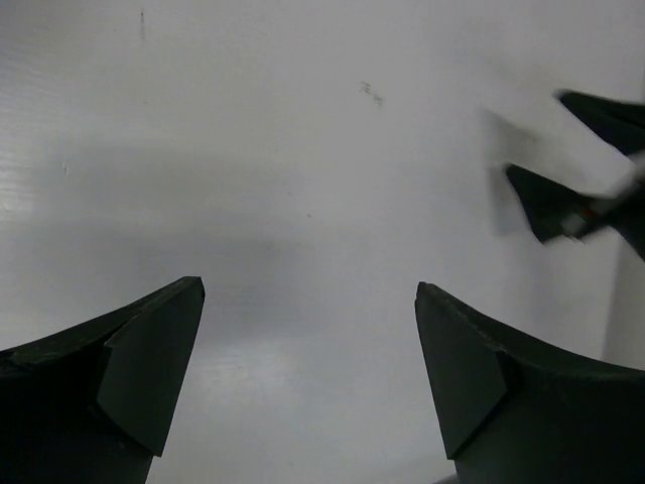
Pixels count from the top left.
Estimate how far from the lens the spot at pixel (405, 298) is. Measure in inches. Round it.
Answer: 15
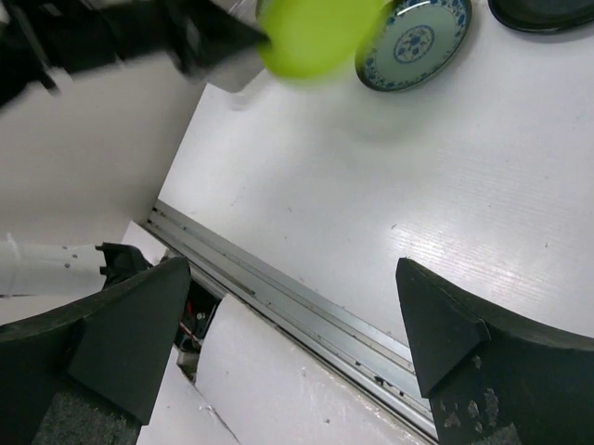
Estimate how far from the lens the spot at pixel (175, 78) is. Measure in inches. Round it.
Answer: 31
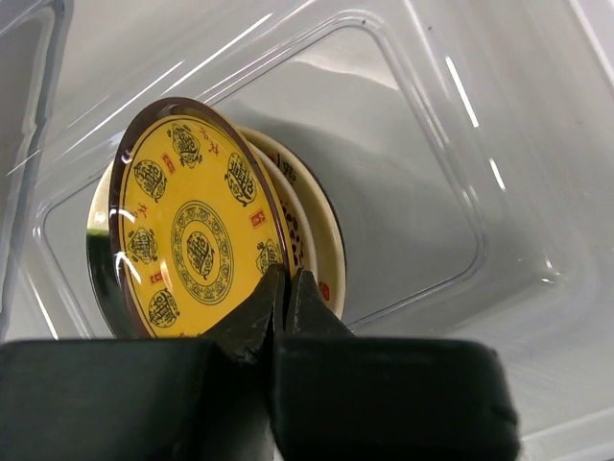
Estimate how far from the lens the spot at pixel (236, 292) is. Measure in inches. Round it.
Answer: 7
